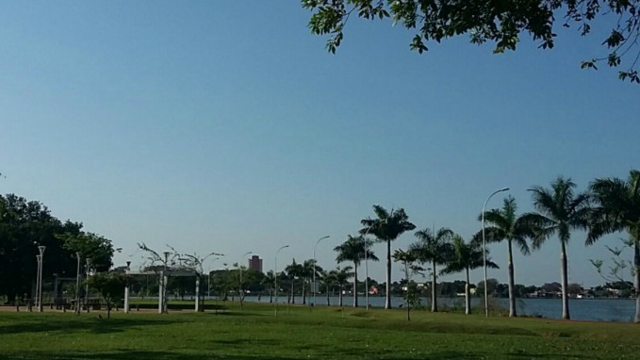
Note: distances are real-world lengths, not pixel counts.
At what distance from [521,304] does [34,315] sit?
41.5 metres

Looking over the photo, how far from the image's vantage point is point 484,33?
10.4 metres

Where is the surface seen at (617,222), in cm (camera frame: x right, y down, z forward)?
(2146, 309, 5305)

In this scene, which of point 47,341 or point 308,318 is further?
point 308,318

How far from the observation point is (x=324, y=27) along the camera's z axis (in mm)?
9832

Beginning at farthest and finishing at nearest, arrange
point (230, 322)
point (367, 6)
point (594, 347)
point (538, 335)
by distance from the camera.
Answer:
point (230, 322)
point (538, 335)
point (594, 347)
point (367, 6)

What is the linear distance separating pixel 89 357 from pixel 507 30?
56.5 ft

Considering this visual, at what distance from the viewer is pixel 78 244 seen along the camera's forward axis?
54.6 metres

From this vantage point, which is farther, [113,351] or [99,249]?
[99,249]

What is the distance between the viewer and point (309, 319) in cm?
5240

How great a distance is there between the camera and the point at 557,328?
40905mm

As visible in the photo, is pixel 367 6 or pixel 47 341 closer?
pixel 367 6

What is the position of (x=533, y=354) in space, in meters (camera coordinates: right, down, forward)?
(6.88, 5.65, 23.70)

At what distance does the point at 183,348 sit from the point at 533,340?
1498 centimetres

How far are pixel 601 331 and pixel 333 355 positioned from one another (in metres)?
20.2

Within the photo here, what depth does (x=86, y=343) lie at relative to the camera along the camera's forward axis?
27794 mm

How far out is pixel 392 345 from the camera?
90.2ft

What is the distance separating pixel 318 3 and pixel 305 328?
3038cm

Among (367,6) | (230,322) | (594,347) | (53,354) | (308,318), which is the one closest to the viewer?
(367,6)

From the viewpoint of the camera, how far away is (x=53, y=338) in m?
30.1

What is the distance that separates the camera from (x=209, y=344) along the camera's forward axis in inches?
1076

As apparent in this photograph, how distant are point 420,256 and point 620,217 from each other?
75.3ft

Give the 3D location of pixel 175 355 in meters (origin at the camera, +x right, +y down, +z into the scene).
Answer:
(-4.50, 5.49, 22.63)
